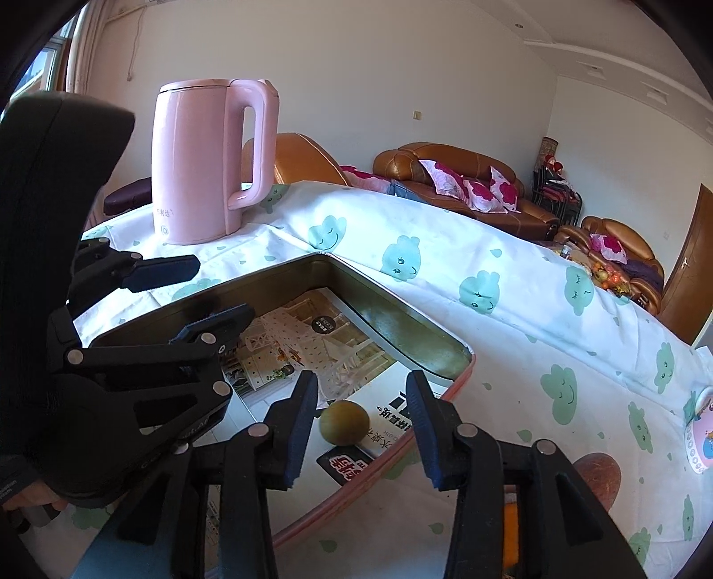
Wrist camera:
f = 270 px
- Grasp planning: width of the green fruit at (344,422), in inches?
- 1.1 inches, roughly.
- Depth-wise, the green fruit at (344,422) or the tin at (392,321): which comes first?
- Should be the green fruit.
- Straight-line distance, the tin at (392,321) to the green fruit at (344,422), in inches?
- Around 3.4 inches.
